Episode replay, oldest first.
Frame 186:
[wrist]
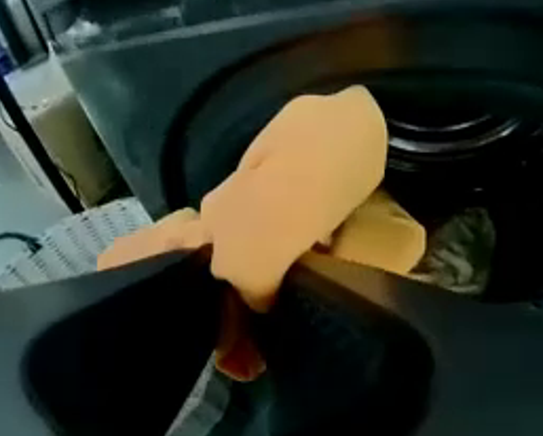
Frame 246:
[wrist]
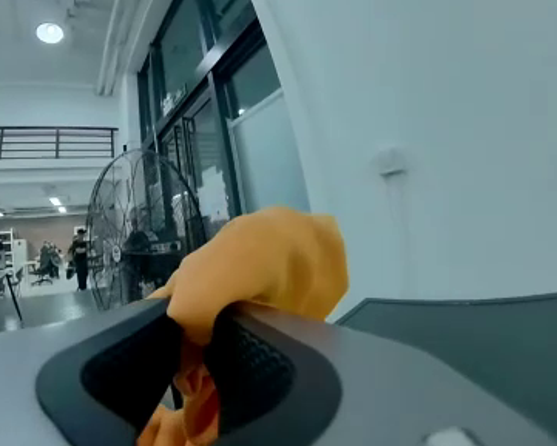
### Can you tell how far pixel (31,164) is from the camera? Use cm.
259.1

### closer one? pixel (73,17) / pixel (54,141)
pixel (73,17)

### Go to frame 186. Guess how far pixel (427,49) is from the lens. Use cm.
10.1

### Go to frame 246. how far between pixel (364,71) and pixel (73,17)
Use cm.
478.0

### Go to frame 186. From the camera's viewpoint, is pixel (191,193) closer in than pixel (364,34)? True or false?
false

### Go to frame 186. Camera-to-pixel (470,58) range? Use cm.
9.7

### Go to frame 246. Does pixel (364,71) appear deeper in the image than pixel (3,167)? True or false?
false

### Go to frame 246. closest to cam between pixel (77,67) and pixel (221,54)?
pixel (221,54)

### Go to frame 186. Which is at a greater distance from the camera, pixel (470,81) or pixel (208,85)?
pixel (208,85)

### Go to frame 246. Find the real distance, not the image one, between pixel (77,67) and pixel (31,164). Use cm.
236.4

